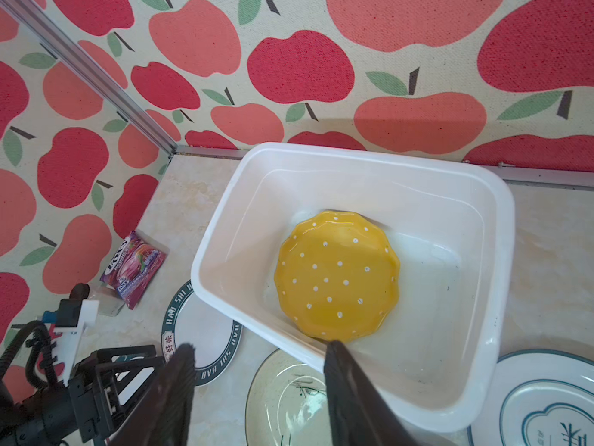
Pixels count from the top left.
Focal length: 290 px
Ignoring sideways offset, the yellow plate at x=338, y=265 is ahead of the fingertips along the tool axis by 30.4 cm.
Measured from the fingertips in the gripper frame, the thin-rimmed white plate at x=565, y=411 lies 33.5 cm to the right, 24.6 cm down and 12.3 cm forward.
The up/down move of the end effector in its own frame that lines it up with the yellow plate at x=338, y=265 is 20.8 cm down.
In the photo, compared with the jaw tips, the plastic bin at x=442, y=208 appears higher.
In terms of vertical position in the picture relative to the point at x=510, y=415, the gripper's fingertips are further up.
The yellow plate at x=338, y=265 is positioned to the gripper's right.
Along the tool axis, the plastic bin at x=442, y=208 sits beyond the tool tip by 26.8 cm.
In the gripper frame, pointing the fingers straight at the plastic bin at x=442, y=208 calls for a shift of 23.9 cm to the right and 9.2 cm down.
